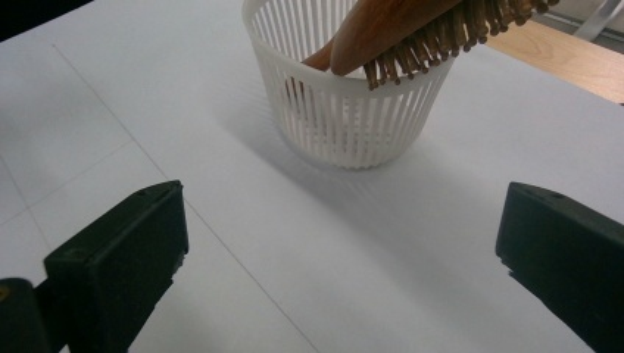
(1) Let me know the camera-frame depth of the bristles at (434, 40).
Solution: 12.3 cm
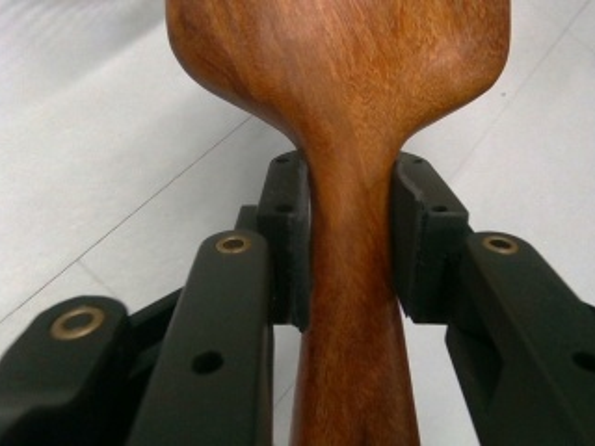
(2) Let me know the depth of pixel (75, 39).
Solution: 19.0 cm
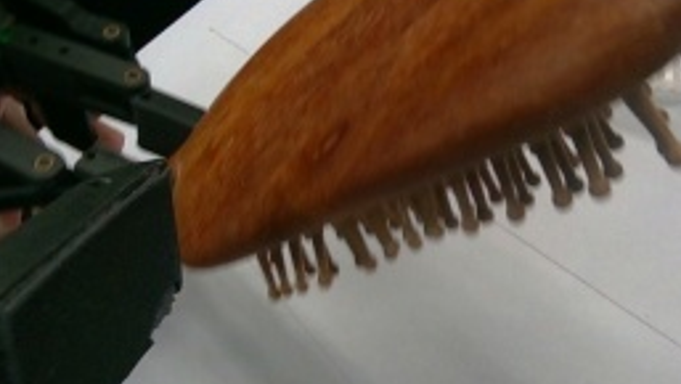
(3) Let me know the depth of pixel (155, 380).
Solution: 29.8 cm
